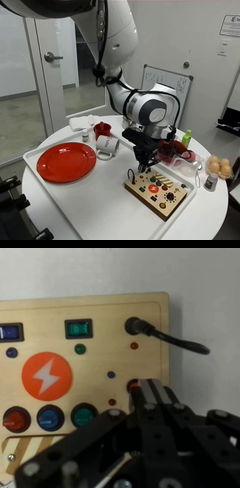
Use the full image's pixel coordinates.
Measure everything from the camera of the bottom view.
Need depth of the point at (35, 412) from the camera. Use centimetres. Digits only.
20.5
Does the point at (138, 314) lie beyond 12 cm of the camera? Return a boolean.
True
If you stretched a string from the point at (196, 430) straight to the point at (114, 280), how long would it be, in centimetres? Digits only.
15.2
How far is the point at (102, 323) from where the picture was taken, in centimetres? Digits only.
19.2
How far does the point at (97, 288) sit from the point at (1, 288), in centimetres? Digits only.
8.6
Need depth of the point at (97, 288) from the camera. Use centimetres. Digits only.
21.3
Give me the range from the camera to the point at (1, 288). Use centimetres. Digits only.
21.2
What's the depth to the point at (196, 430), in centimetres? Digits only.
10.5
